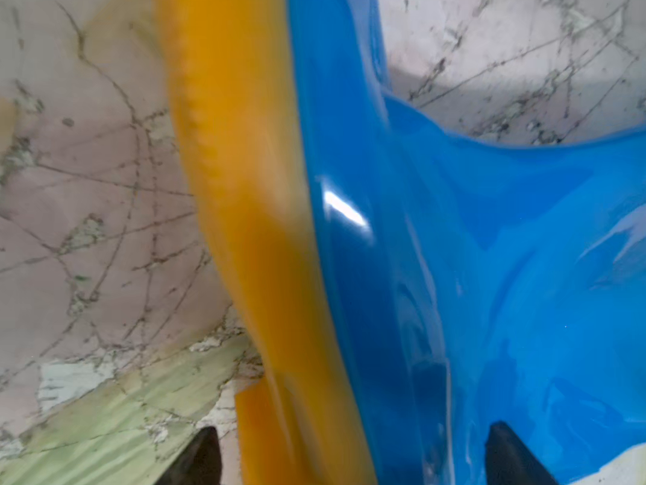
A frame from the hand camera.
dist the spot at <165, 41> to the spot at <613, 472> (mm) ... 314
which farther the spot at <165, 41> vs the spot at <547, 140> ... spot at <547, 140>
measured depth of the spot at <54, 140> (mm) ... 113
